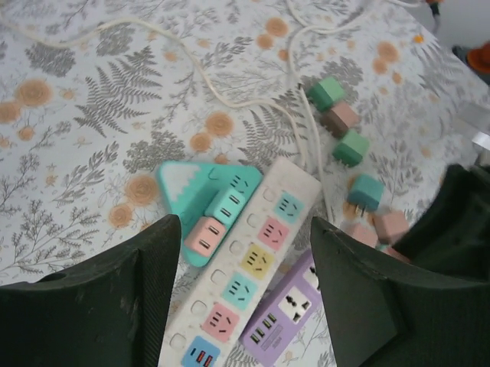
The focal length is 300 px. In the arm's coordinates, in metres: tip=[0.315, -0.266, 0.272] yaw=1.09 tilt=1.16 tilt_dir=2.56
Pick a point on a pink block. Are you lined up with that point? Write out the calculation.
Pink block: pixel (207, 235)
Spot straight below the gripper: (209, 248)
Gap right in the picture ≈ -0.004 m
Gap up in the picture ≈ 0.014 m
Picture right, in the arm's axes = (cos(yaw), sin(yaw)) = (cos(1.09), sin(1.09)) = (0.462, 0.887)
Picture up, in the arm's axes = (-sin(yaw), cos(yaw)) = (-0.887, 0.462)
Move = gap right · picture right + gap up · picture up = -0.004 · (0.462, 0.887) + 0.014 · (-0.887, 0.462) = (-0.014, 0.003) m
Goal = tip + move = (0.315, -0.266) + (-0.014, 0.003) = (0.301, -0.263) m
Length of the move = √((-0.014)² + 0.003²) = 0.014 m
Lined up (within 0.02 m)? 0.014 < 0.02, so yes
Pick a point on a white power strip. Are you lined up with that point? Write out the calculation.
White power strip: pixel (203, 332)
Spot straight below the gripper: (209, 248)
Gap right in the picture ≈ -0.001 m
Gap up in the picture ≈ -0.092 m
Picture right, in the arm's axes = (cos(yaw), sin(yaw)) = (cos(1.09), sin(1.09)) = (0.462, 0.887)
Picture up, in the arm's axes = (-sin(yaw), cos(yaw)) = (-0.887, 0.462)
Move = gap right · picture right + gap up · picture up = -0.001 · (0.462, 0.887) + (-0.092) · (-0.887, 0.462) = (0.081, -0.043) m
Goal = tip + move = (0.315, -0.266) + (0.081, -0.043) = (0.396, -0.309) m
Length of the move = √(0.081² + (-0.043)²) = 0.092 m
Lined up (within 0.02 m)? 0.092 ≥ 0.02, so no
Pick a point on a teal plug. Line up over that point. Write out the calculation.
Teal plug: pixel (364, 195)
Spot straight below the gripper: (209, 248)
Gap right in the picture ≈ 0.232 m
Gap up in the picture ≈ 0.085 m
Picture right, in the arm's axes = (cos(yaw), sin(yaw)) = (cos(1.09), sin(1.09)) = (0.462, 0.887)
Picture up, in the arm's axes = (-sin(yaw), cos(yaw)) = (-0.887, 0.462)
Move = gap right · picture right + gap up · picture up = 0.232 · (0.462, 0.887) + 0.085 · (-0.887, 0.462) = (0.032, 0.245) m
Goal = tip + move = (0.315, -0.266) + (0.032, 0.245) = (0.347, -0.021) m
Length of the move = √(0.032² + 0.245²) = 0.247 m
Lined up already (within 0.02 m)? 0.247 ≥ 0.02, so no
